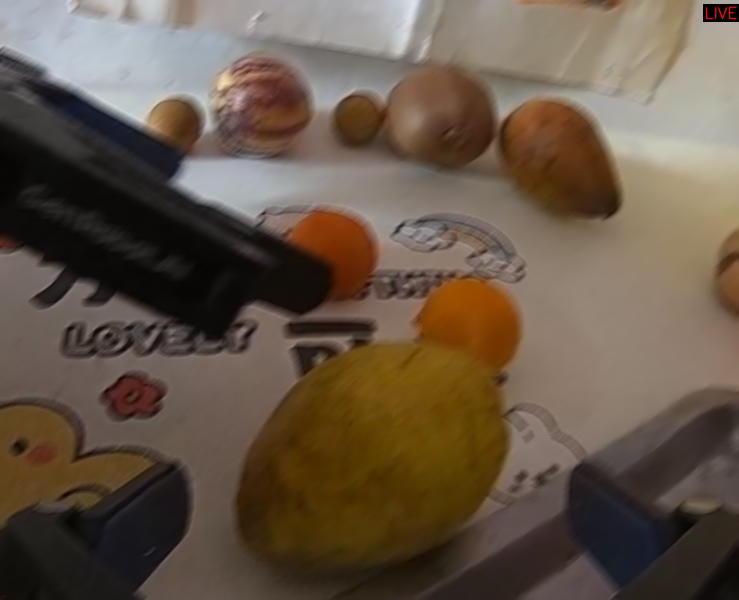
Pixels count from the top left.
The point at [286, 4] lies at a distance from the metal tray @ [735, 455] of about 11.9 inches.
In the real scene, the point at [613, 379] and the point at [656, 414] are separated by 0.9 inches, point to point.
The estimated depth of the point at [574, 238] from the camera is 12.9 inches.
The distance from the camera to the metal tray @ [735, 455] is 9.3 inches.
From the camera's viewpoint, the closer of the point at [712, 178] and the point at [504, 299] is the point at [504, 299].
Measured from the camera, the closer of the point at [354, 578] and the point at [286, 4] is the point at [354, 578].
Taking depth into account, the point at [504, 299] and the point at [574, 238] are 4.4 inches apart.
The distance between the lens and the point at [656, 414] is 9.9 inches.
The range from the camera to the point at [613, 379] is 10.3 inches.
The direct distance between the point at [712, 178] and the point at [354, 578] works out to 14.7 inches.
